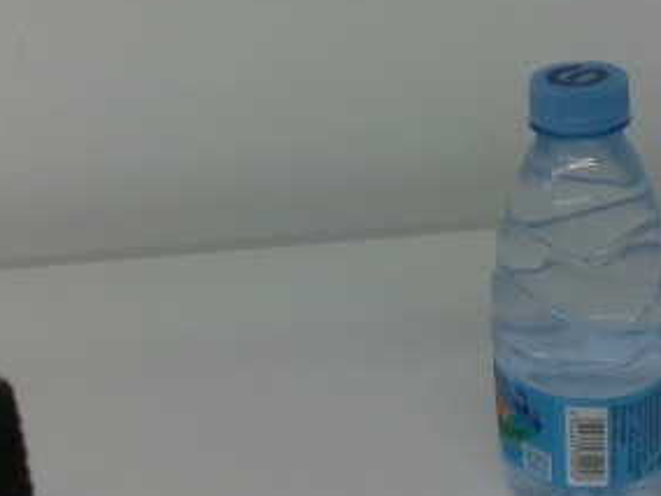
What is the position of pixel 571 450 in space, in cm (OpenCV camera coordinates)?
(7.9, 6.6, 34.6)

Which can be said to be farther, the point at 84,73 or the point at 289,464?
the point at 84,73

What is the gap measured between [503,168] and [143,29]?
23.1cm

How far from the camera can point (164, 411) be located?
0.478m

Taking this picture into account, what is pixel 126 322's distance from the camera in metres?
0.549

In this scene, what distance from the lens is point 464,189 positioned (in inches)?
25.56

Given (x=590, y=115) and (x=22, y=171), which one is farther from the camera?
(x=22, y=171)

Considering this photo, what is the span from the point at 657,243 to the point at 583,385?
5.1 cm

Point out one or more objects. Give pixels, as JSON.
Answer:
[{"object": "water bottle", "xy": [590, 310]}]

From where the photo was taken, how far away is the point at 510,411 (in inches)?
14.01

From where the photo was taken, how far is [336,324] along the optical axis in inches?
20.56

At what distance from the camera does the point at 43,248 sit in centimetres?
68.2

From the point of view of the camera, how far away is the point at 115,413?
0.481m

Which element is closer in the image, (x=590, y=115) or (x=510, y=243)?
(x=590, y=115)

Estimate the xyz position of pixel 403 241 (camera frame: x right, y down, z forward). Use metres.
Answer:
(0.041, -0.004, 0.591)

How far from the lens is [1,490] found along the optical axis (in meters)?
0.120

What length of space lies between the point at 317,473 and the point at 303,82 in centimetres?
27.1

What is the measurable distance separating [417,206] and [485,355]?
0.619 ft
